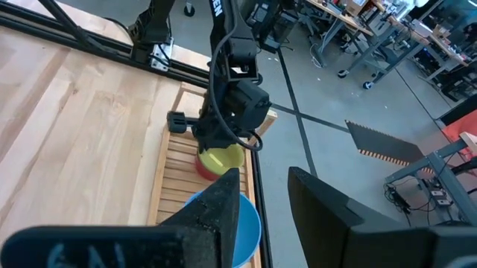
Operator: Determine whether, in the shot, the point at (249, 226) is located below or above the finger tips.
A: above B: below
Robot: B
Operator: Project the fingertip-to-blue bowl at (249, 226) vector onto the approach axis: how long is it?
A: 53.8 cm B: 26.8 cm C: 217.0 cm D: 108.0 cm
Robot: B
